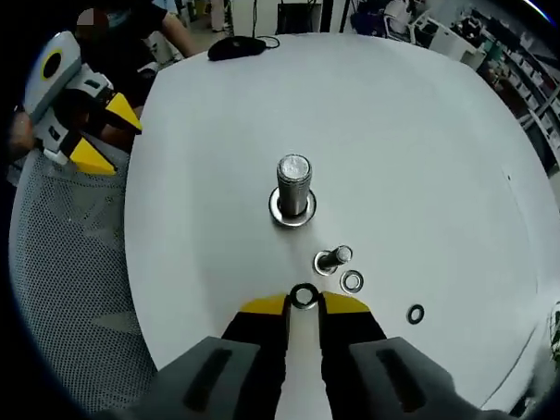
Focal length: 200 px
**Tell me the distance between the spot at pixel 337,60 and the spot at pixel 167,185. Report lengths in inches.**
Approximately 13 inches.

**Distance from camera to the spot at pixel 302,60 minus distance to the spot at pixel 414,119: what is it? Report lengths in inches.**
Approximately 2 inches.

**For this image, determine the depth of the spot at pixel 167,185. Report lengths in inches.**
Approximately 7 inches.

